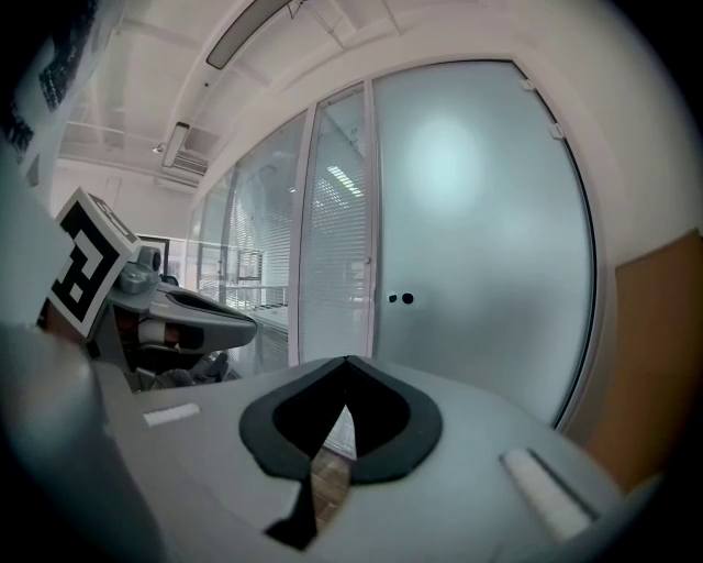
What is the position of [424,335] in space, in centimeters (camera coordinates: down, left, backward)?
(21.4, -26.4, -54.6)

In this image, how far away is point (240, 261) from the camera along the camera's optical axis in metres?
1.147

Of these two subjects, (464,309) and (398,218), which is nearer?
(464,309)

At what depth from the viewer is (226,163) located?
1530mm

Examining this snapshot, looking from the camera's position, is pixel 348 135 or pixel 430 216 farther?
pixel 348 135

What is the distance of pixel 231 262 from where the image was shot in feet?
4.025

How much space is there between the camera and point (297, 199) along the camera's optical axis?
834 mm

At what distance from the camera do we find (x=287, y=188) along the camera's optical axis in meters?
0.889

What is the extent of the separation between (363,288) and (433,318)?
0.937 feet

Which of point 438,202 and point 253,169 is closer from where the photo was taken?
point 438,202

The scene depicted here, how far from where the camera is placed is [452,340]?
1.635ft

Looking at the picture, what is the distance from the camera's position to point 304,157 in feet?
2.710

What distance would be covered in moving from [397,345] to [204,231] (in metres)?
2.501

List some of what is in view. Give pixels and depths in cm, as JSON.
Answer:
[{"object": "door", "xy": [484, 220], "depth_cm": 45.3}]

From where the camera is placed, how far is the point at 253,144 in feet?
3.946

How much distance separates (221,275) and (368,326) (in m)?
1.488

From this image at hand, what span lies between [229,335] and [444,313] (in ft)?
1.923

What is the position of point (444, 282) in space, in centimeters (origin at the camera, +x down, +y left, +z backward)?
(2.0, -31.9, -52.1)
